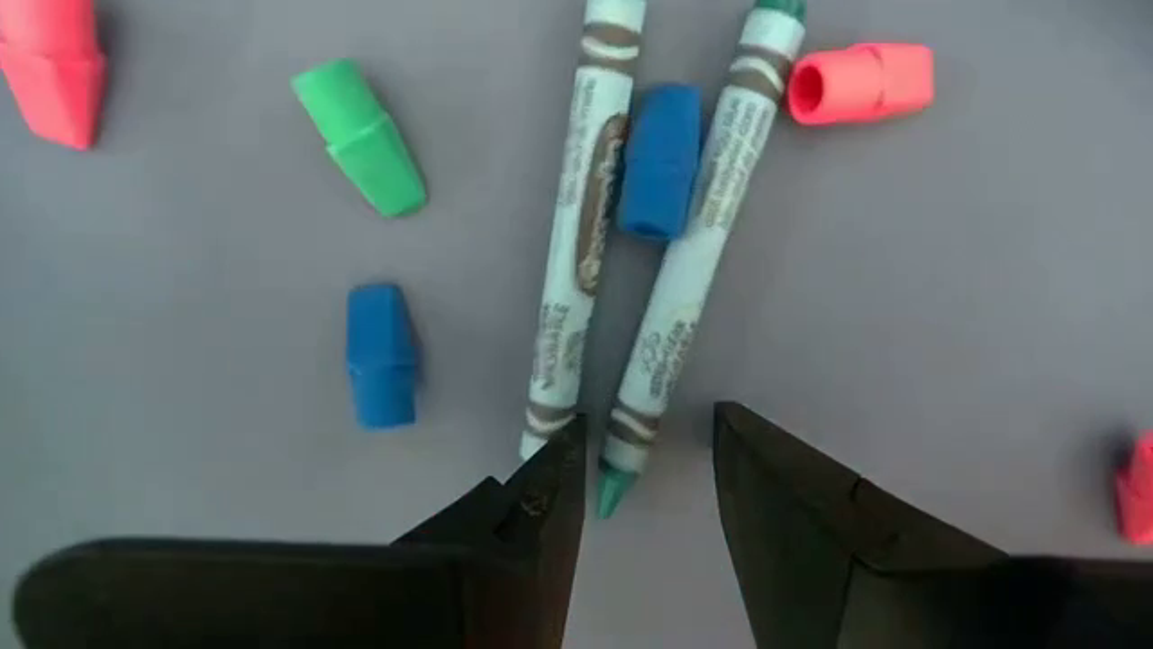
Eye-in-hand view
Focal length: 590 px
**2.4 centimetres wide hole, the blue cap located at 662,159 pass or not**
yes

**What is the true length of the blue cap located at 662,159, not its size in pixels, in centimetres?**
2

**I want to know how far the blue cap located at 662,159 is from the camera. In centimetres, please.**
9

